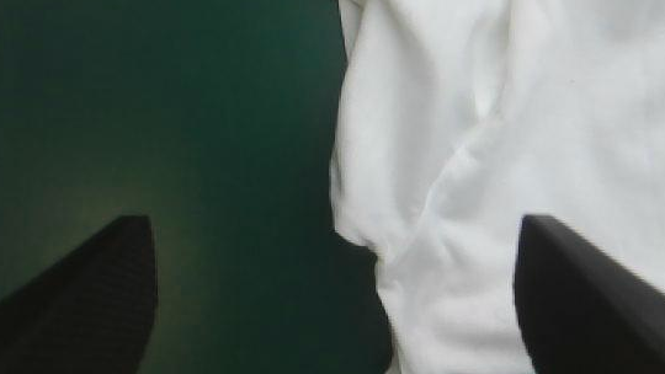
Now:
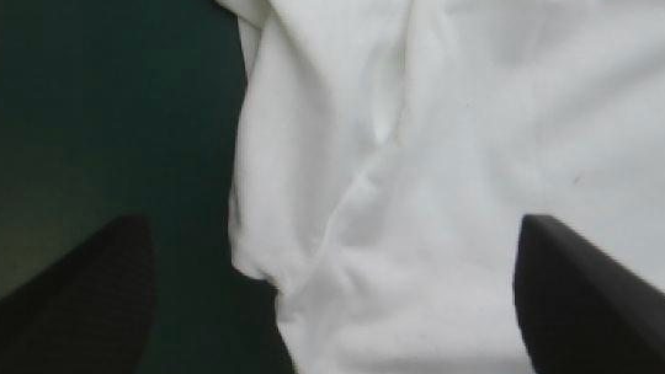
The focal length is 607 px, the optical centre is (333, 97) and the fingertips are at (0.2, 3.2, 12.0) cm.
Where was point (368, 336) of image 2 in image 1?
[466, 309]
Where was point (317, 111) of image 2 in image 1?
[418, 83]
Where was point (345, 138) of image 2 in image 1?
[446, 110]
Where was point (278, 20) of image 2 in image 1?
out of view
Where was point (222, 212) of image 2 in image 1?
[323, 180]
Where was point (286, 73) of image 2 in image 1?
[388, 46]
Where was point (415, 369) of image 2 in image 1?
[513, 344]
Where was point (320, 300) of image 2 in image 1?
[419, 270]
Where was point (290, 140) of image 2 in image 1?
[390, 112]
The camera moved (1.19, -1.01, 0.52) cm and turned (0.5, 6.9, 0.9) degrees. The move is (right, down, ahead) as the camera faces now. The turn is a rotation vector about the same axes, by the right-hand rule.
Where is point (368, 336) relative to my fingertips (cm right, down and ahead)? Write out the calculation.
In image 1: (466, 309)
Lens distortion: small
Without the rotation = (466, 309) rotated by (-0.5, -6.9, -0.9) degrees = (395, 309)
Shift in x = 395 − 368 = 27 px
Pixels from centre = 395 − 333 = 62 px
Depth = (focal length × move right − pixels from centre × move ahead) ÷ shift = (607 × 1.19 − 62 × 0.52) ÷ 27 = (722.33 − 32.24) ÷ 27 = 690.09 ÷ 27 = 25.6 cm
Right of the camera = (x − centre x) × depth ÷ focal length = (368 − 333) × 25.6 ÷ 607 = 1.5 cm
Down from the camera = (y − centre y) × depth ÷ focal length = (336 − 97) × 25.6 ÷ 607 = 10.1 cm
From the fingertips = (right, down, depth) − fingertips = (1.5, 10.1, 25.6) − (0.2, 3.2, 12.0) = (1.3, 6.9, 13.6) cm
Is that point where the fingertips would close? no
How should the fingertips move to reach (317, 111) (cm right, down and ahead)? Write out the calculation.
In image 1: (418, 83)
Lens distortion: small
Without the rotation = (418, 83) rotated by (-0.5, -6.9, -0.9) degrees = (344, 88)
Shift in x = 344 − 317 = 27 px
Pixels from centre = 344 − 333 = 11 px
Depth = (focal length × move right − pixels from centre × move ahead) ÷ shift = (607 × 1.19 − 11 × 0.52) ÷ 27 = (722.33 − 5.72) ÷ 27 = 716.61 ÷ 27 = 26.5 cm
Right of the camera = (x − centre x) × depth ÷ focal length = (317 − 333) × 26.5 ÷ 607 = -0.7 cm
Down from the camera = (y − centre y) × depth ÷ focal length = (111 − 97) × 26.5 ÷ 607 = 0.6 cm
From the fingertips = (right, down, depth) − fingertips = (-0.7, 0.6, 26.5) − (0.2, 3.2, 12.0) = (-0.9, -2.6, 14.5) cm
Is that point where the fingertips would close? no
